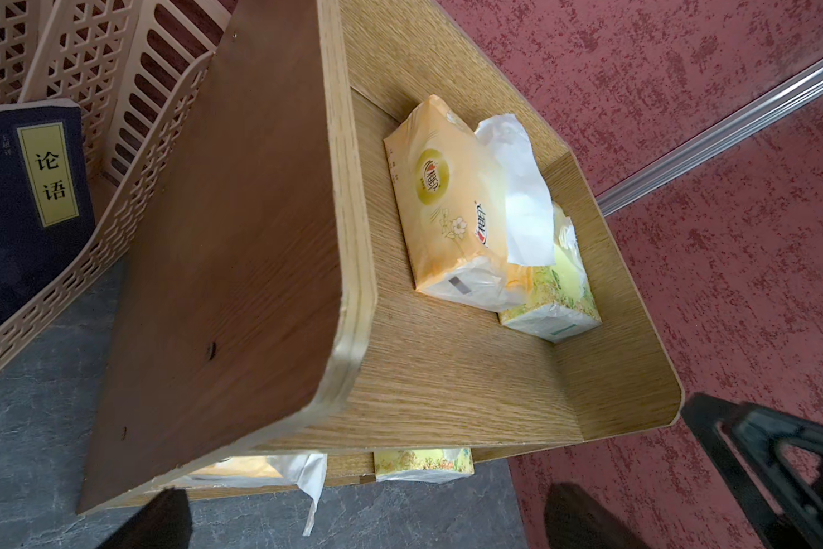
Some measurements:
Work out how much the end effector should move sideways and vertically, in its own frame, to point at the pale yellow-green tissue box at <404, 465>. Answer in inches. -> right by 1.2 inches, down by 7.0 inches
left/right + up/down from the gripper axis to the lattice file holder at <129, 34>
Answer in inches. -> left by 8.3 inches, up by 5.0 inches
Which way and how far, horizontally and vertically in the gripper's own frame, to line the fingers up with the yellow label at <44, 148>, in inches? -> left by 10.3 inches, up by 1.9 inches
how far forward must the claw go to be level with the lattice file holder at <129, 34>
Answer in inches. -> approximately 12.9 inches
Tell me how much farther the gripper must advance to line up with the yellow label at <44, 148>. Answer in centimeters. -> approximately 25.5 centimeters
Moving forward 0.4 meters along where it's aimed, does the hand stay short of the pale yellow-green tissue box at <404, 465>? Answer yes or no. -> no
